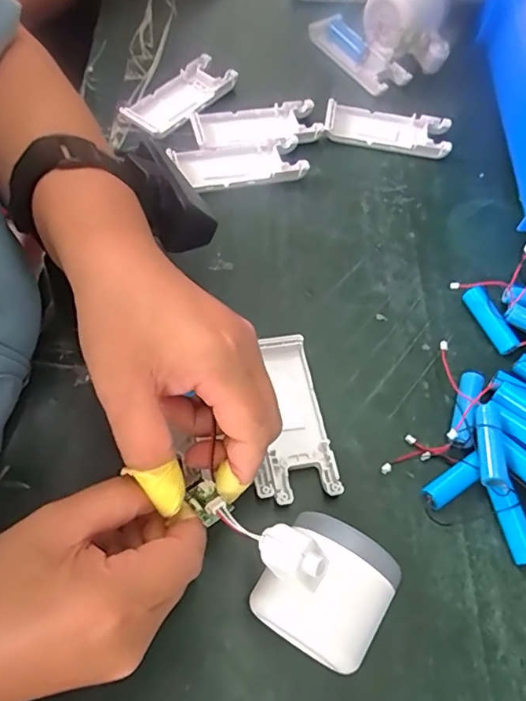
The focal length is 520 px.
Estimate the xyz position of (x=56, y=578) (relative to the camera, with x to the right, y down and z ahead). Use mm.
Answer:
(-79, 88, 197)

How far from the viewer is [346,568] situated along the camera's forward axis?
0.231m

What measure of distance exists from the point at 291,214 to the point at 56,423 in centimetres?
22.9

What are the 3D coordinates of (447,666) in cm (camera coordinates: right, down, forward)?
(9.7, 16.6, 26.3)

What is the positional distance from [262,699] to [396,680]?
69 mm

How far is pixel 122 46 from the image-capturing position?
0.489 meters

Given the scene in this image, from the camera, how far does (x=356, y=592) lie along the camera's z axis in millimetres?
228

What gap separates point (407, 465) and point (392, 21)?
1.268 ft

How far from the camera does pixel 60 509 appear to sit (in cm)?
22.0

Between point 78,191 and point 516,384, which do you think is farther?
point 516,384

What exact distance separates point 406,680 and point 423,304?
0.239 meters

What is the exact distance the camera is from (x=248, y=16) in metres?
0.536

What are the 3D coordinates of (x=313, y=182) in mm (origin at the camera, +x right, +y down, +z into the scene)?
(41, -133, 425)

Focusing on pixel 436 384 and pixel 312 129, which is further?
pixel 312 129

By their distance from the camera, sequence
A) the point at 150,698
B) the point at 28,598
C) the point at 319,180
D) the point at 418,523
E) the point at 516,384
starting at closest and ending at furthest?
the point at 28,598 → the point at 150,698 → the point at 418,523 → the point at 516,384 → the point at 319,180

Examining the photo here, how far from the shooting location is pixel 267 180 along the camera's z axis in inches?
16.42

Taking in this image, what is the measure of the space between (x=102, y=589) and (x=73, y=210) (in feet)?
0.561

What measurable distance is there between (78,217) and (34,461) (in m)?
0.144

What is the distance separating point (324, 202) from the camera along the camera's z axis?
416 millimetres

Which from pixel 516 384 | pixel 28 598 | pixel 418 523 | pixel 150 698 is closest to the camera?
pixel 28 598

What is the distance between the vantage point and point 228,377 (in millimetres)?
223

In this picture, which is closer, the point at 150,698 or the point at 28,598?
the point at 28,598

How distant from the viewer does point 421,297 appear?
14.91 inches
